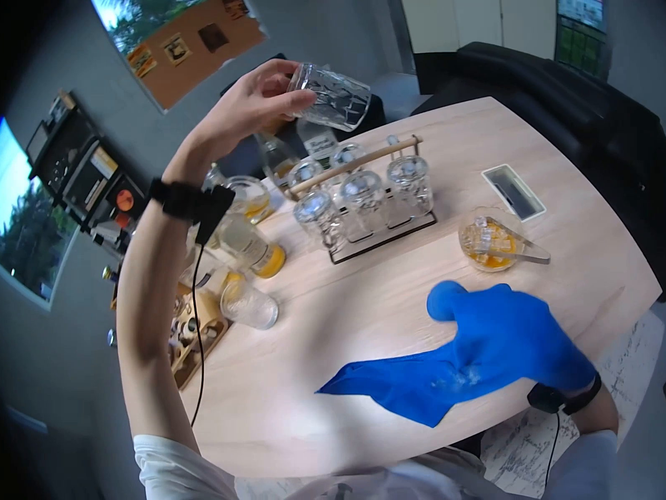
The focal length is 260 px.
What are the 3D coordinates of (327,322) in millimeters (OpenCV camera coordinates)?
(-12, 134, 469)

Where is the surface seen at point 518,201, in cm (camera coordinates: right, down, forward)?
(39.2, -11.2, 44.2)

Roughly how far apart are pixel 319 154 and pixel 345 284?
0.295 m

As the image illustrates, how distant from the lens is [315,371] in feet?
1.419

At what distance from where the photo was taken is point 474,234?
423 millimetres

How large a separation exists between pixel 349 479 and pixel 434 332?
0.299m

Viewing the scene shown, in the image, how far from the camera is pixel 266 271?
1.836 ft

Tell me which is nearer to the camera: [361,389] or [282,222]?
[361,389]

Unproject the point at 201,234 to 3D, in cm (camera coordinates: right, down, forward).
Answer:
(-15.5, -2.0, 27.3)

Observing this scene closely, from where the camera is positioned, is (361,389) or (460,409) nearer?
(460,409)

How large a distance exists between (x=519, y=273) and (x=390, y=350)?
269mm

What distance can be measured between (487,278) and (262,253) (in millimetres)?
439

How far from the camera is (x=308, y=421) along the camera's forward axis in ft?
1.255

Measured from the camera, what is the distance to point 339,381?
0.395 meters

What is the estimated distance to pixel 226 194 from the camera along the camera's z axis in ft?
0.908

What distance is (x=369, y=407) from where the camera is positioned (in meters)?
0.356

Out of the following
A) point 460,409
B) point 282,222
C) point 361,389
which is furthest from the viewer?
point 282,222

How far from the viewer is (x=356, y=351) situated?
0.427 m

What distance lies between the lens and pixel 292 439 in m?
0.373

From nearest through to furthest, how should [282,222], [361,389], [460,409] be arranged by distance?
1. [460,409]
2. [361,389]
3. [282,222]

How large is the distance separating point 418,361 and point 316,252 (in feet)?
0.991

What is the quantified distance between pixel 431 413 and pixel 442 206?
406mm
